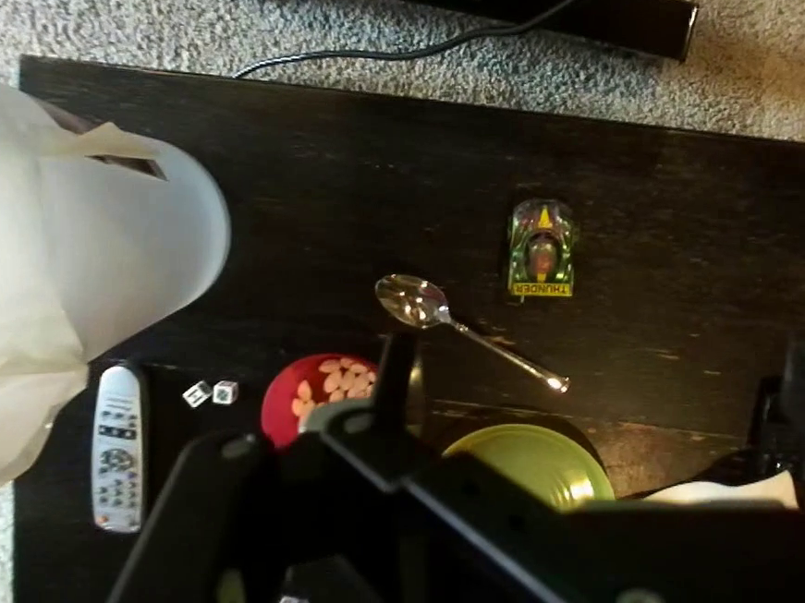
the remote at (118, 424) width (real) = 1.9 in
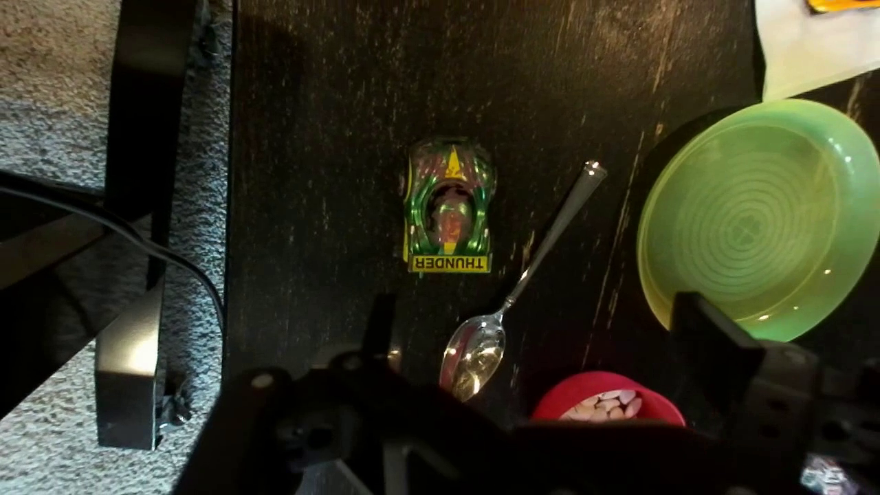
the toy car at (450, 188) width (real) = 2.0 in
